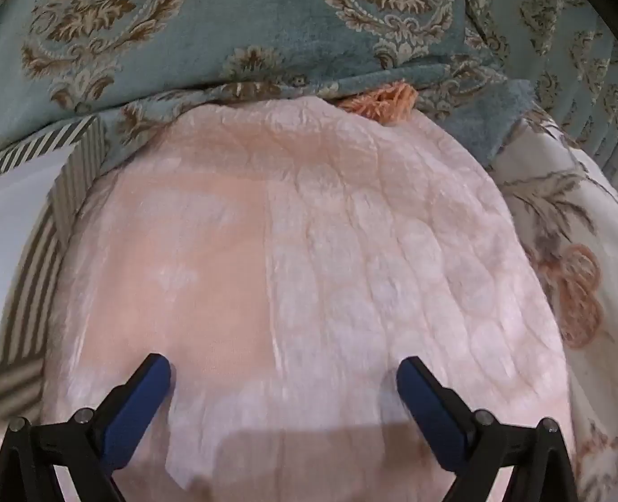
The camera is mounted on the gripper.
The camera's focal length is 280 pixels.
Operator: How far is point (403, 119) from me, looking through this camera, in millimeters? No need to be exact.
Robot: ~229 mm
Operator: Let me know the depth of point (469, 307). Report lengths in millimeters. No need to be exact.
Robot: ~134 mm
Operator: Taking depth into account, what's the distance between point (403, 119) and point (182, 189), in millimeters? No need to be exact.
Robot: ~203 mm
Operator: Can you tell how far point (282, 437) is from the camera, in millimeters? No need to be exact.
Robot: ~85 mm
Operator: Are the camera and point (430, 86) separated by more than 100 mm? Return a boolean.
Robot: true
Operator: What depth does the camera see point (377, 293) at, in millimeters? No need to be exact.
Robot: ~132 mm
